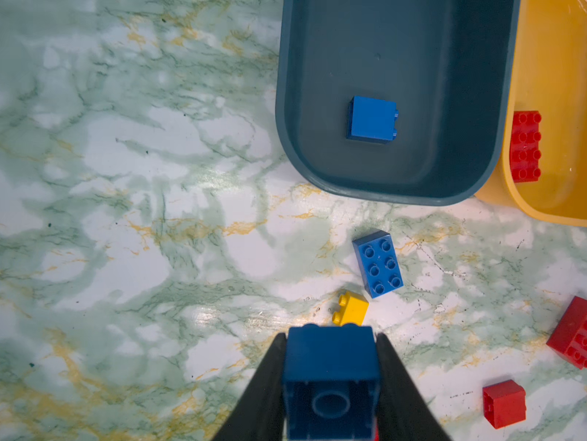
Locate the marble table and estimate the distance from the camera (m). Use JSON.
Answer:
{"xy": [115, 191], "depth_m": 0.220}

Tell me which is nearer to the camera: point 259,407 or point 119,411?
point 259,407

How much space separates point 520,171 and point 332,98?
190mm

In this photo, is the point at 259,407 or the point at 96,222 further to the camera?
the point at 96,222

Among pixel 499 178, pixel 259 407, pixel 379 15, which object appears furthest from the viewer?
pixel 379 15

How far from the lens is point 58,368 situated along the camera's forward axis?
0.763 ft

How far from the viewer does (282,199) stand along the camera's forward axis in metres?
0.226

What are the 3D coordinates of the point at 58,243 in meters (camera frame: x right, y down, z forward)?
(-0.180, 0.016, 0.223)

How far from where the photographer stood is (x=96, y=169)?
21.8cm

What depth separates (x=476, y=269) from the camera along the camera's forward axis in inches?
9.46

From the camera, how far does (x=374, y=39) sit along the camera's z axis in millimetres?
210

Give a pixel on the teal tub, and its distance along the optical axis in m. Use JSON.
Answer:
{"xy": [394, 195], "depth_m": 0.161}

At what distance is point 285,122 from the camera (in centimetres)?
15.8

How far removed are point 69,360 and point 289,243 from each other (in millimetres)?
193

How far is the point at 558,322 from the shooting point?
250mm

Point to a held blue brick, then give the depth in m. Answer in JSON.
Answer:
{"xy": [330, 367], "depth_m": 0.074}

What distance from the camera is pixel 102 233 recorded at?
223 millimetres

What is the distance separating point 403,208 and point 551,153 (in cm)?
17.9

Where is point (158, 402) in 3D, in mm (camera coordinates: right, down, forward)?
(-113, 144, 240)

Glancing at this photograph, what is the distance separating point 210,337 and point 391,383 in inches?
7.90
